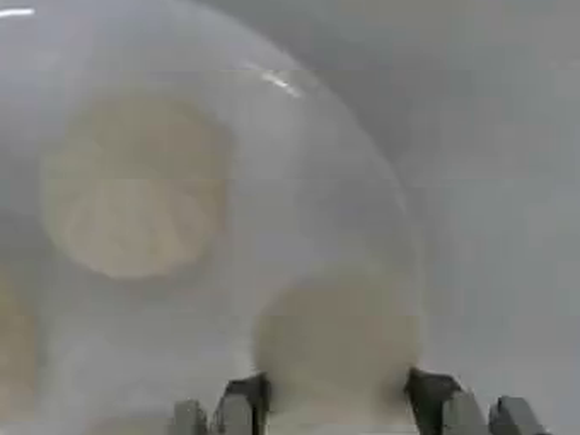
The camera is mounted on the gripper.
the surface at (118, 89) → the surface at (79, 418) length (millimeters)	146
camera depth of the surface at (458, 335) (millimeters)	297
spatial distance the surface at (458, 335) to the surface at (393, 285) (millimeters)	61
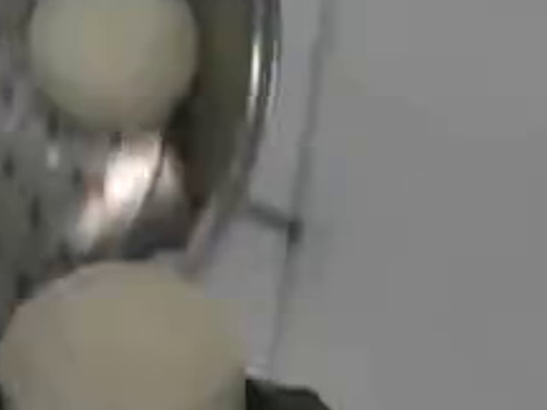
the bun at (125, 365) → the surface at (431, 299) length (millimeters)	317
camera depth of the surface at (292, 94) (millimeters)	613
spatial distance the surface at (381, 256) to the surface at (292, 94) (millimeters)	150
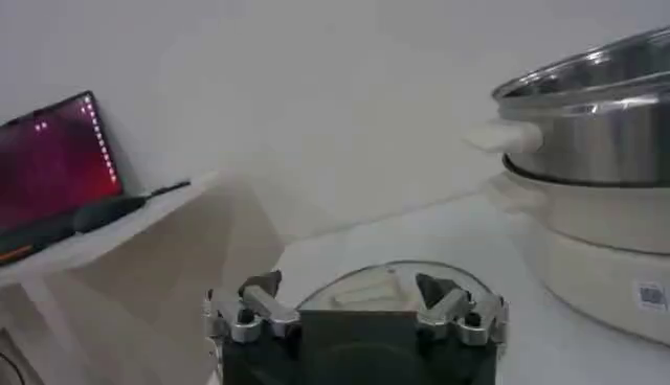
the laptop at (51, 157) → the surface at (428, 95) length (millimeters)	845
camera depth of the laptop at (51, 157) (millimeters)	788
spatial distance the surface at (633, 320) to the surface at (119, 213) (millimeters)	658
